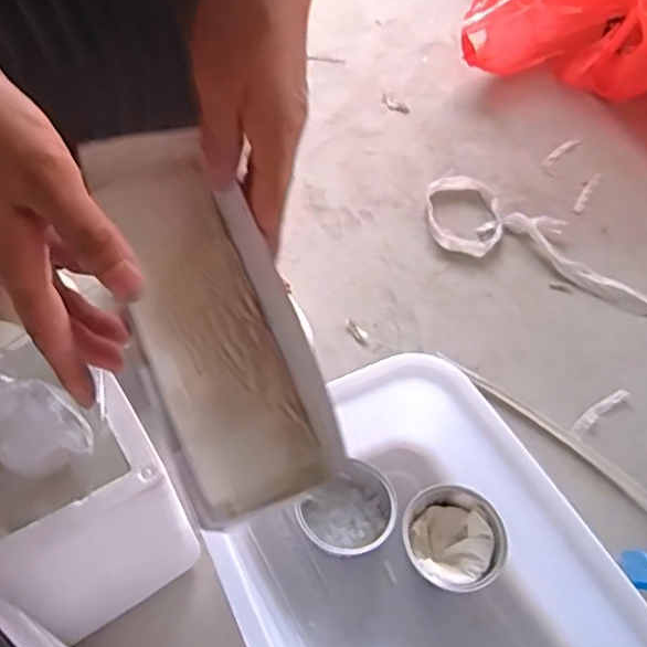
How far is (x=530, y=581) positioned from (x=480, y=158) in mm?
589

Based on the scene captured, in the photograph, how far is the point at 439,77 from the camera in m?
1.045

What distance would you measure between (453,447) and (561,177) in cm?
49.4

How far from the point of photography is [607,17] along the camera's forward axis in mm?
1076

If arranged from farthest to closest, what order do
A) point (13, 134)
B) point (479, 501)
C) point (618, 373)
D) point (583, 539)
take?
1. point (618, 373)
2. point (479, 501)
3. point (583, 539)
4. point (13, 134)

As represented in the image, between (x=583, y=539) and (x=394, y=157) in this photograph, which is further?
(x=394, y=157)

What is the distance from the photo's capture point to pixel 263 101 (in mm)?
324

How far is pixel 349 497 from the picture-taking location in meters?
0.568

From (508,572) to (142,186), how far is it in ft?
1.363

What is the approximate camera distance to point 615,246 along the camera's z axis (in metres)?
0.804

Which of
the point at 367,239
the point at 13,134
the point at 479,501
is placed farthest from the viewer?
the point at 367,239

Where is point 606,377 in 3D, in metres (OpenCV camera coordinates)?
(0.288, 0.054, 0.675)

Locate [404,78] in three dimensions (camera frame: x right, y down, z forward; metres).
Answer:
(0.127, -0.385, 1.030)

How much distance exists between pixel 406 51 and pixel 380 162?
0.322 metres

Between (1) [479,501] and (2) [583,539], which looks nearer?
(2) [583,539]

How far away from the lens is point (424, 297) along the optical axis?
73.6cm

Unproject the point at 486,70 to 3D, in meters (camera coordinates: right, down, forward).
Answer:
(0.253, -0.396, 1.027)

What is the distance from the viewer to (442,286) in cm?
75.1

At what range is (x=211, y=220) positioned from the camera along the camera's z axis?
391 mm

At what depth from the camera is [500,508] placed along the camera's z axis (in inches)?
20.94

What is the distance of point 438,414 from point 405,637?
17.7 cm

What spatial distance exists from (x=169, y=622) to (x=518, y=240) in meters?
0.570

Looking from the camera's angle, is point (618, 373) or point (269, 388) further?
point (618, 373)
